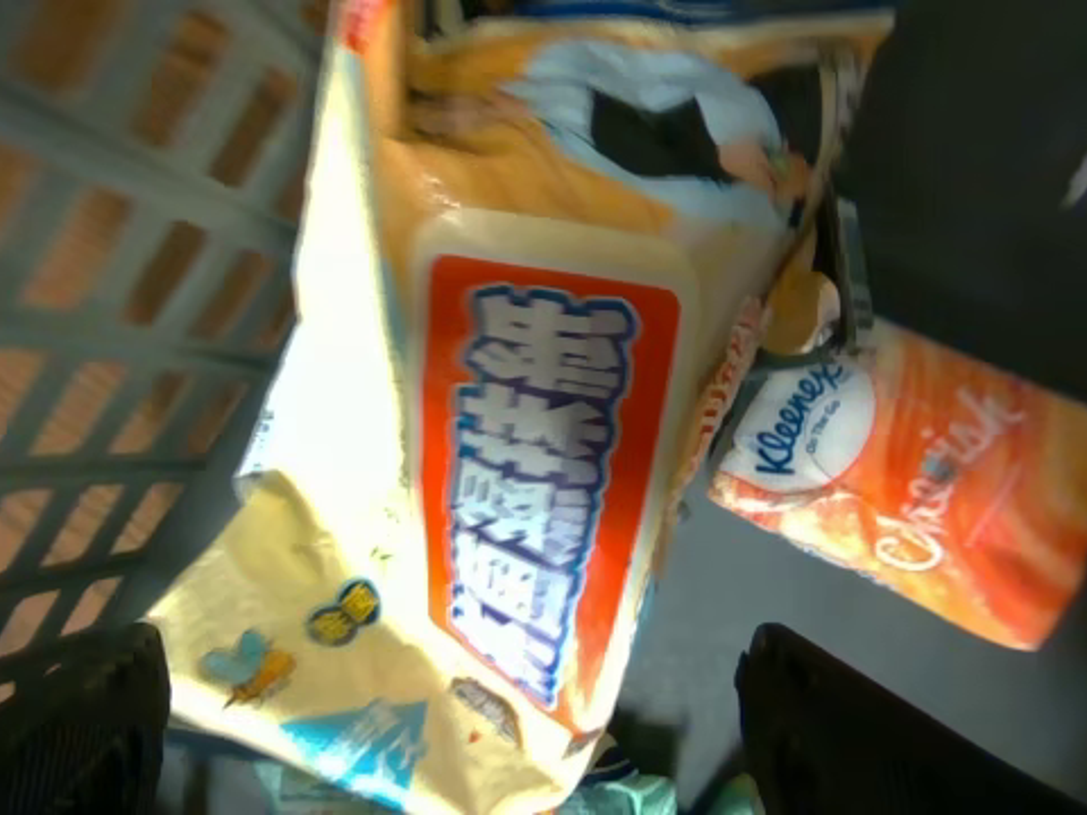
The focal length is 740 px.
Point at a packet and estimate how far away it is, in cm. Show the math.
Position in the image: (927, 472)
Endpoints: (875, 580), (982, 364)
Size in the image = √((982 - 875)² + (580 - 364)²) = 241 px
Real size ≈ 5.2 cm
Depth = focal length × real size / size in the image = 740 × 5.2 / 241 = 16.0 cm
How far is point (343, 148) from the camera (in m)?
0.137
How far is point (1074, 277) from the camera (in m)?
0.171
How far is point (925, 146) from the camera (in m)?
0.180
